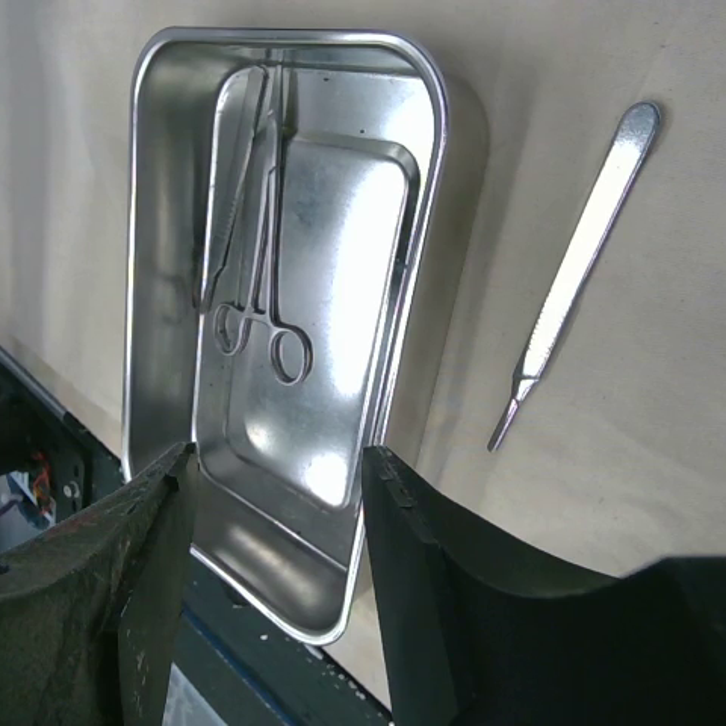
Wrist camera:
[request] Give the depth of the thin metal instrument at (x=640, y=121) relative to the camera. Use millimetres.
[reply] 172 millimetres.
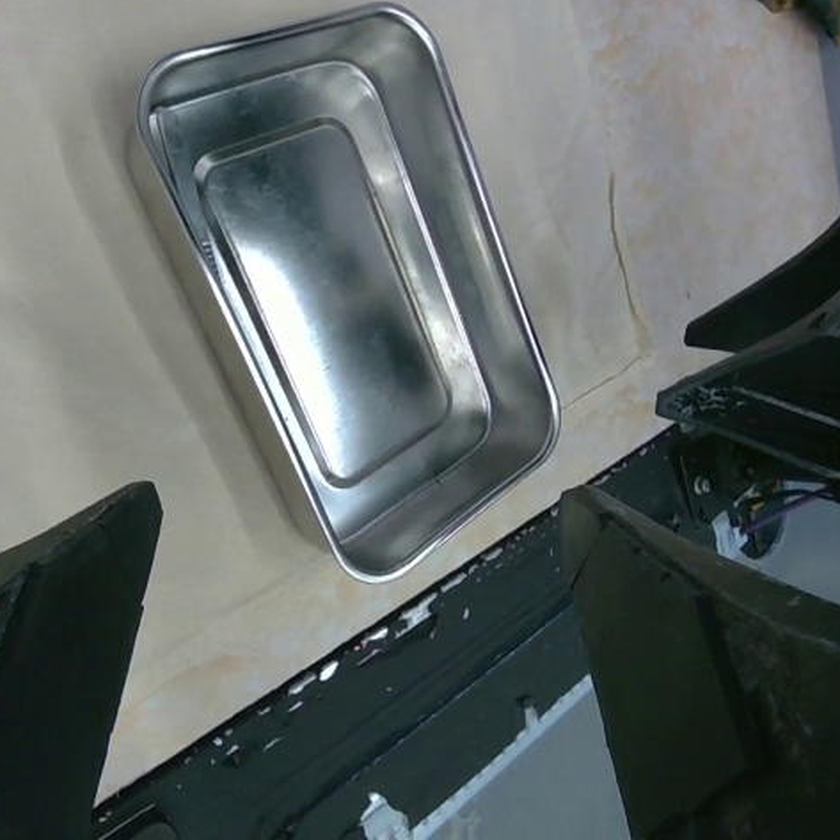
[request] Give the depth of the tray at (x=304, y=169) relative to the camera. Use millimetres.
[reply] 341 millimetres.
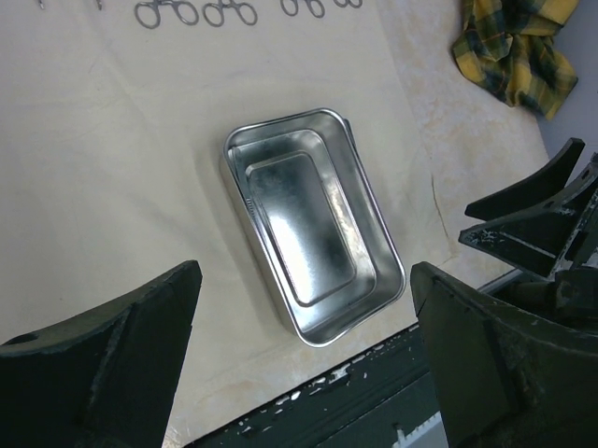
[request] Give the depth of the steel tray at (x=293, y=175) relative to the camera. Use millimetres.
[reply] 438 millimetres.
